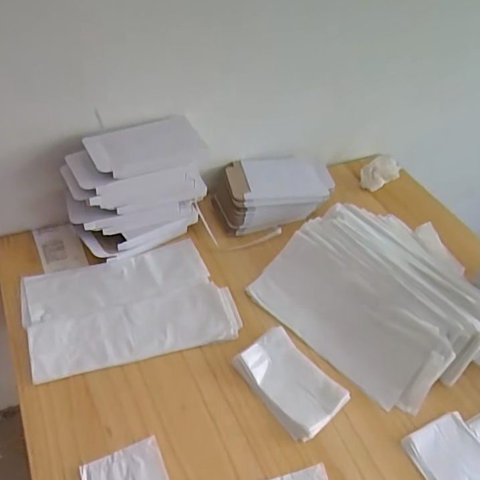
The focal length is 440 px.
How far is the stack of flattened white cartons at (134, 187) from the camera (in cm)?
66.5
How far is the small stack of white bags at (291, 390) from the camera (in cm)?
55.6
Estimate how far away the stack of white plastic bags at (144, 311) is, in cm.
61.2
